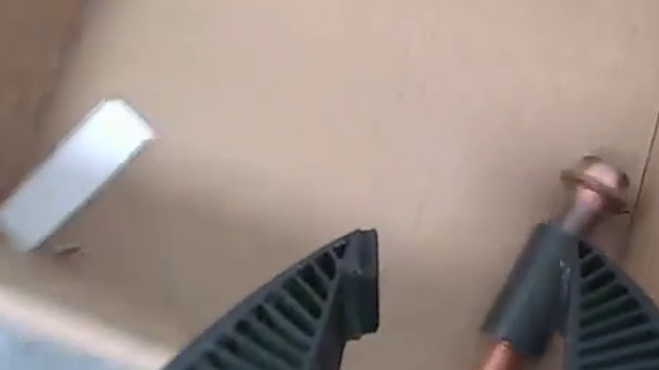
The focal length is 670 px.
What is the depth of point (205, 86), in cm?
21.2
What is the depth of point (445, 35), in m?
0.215
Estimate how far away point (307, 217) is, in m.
0.201
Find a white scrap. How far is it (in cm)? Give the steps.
Location: (74, 171)
Opposite edges: (50, 154), (92, 199)
Size in pixels = sqrt((92 - 50)^2 + (199 - 154)^2) = 62 px
True size ≈ 2.0 cm
Depth = focal length * true size / size in pixels = 670 * 2.0 / 62 = 21.6 cm
